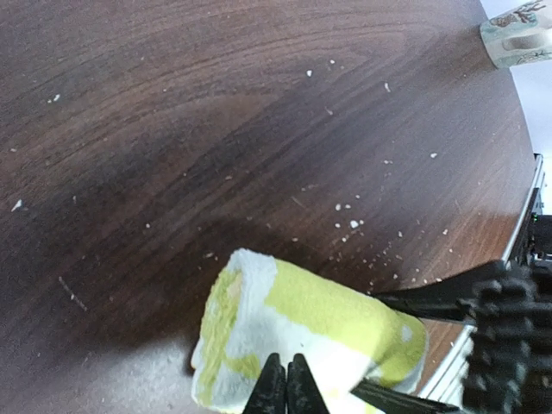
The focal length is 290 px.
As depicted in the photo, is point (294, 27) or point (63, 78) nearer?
point (63, 78)

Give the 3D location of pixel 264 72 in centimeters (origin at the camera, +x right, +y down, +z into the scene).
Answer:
(-1.0, -7.4, 13.8)

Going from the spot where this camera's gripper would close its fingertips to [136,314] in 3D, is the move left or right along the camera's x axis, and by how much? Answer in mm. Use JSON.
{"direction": "left", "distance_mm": 65}

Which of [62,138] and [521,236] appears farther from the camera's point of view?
[521,236]

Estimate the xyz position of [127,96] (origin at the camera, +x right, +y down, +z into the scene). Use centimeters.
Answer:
(-6.8, -5.2, 10.7)

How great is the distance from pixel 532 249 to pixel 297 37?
432mm

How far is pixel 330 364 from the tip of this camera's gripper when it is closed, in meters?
0.023

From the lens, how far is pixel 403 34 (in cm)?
19.6

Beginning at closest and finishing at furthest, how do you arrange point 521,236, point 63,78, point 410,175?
point 63,78 < point 410,175 < point 521,236

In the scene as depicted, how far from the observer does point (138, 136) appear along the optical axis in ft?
0.362

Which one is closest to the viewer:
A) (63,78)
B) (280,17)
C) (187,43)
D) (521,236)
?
(63,78)

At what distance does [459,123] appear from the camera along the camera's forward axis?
0.235 metres

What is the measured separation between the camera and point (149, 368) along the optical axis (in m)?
0.112

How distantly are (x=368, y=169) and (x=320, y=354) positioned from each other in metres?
0.114

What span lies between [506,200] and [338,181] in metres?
0.295

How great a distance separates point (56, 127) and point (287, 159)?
111 mm

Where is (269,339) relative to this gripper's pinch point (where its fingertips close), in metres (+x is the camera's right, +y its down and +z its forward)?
(-0.006, -0.011, 0.000)

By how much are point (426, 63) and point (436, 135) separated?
68 mm

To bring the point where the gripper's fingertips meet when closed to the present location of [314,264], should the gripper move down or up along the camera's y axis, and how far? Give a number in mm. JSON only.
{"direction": "up", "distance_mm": 27}

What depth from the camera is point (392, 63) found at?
18.7 cm

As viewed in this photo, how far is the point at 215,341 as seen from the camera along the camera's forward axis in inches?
3.80

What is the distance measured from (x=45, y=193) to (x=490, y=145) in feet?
1.289

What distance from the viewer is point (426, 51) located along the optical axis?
0.212 metres

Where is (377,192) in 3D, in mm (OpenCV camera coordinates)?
(59, -14, 176)

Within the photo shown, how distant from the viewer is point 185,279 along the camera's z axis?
0.121 m

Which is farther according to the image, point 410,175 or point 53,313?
point 410,175

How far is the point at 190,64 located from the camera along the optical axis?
12.0 cm
